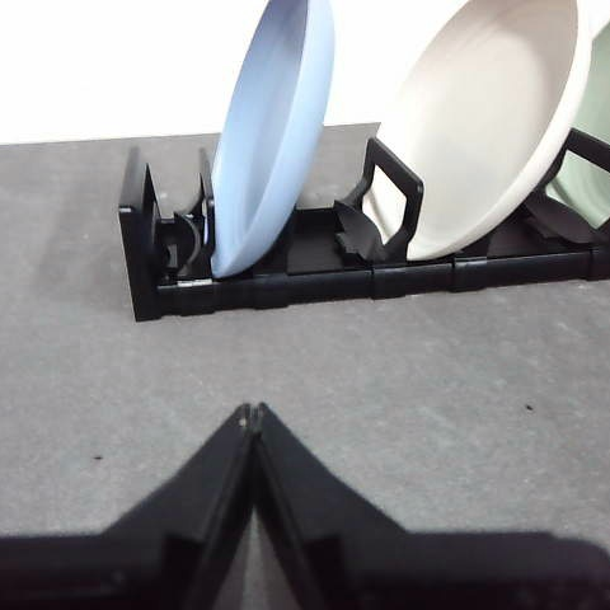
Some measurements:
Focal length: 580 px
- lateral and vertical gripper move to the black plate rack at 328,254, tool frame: right: 0.058 m, down: 0.046 m
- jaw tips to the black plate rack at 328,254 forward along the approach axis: 0.311 m
